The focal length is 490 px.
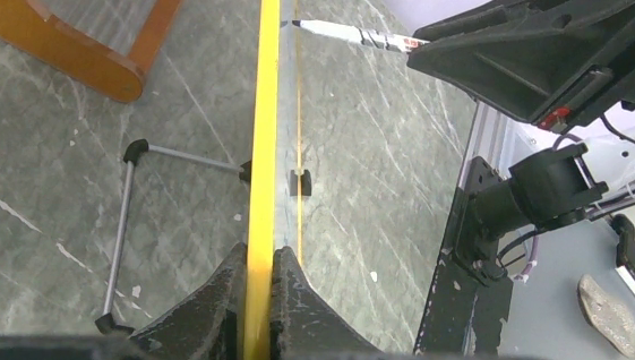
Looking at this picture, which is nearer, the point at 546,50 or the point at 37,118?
the point at 546,50

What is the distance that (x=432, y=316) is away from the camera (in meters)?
0.520

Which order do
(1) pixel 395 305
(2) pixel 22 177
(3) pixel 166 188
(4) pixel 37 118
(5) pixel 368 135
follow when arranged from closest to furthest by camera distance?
1. (2) pixel 22 177
2. (4) pixel 37 118
3. (3) pixel 166 188
4. (1) pixel 395 305
5. (5) pixel 368 135

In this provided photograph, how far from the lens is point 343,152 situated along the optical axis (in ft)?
1.787

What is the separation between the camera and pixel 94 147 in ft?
1.178

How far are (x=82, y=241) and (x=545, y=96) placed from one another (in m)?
0.305

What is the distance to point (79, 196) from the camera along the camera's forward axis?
1.104 ft

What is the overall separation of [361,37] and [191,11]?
266mm

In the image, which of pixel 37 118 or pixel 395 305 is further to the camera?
pixel 395 305

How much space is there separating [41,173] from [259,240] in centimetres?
27.1

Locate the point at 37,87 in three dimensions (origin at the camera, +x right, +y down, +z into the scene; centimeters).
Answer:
(-20.8, -6.9, 35.0)

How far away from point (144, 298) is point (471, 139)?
554 mm

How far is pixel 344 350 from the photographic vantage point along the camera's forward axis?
72 mm

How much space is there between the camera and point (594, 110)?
27.3 cm

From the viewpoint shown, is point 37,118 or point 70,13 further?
point 70,13

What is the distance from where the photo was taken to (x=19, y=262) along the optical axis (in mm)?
295

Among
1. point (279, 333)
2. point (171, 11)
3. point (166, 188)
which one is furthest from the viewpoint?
point (171, 11)

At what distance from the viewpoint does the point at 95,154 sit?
358 mm

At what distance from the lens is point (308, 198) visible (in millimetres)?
481

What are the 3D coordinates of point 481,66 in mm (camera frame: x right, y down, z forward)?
(91, -63, 281)

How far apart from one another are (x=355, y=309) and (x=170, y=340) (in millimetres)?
401

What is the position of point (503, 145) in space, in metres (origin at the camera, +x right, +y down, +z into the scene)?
(0.294, -0.054, 0.798)

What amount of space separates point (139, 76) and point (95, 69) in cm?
3.3
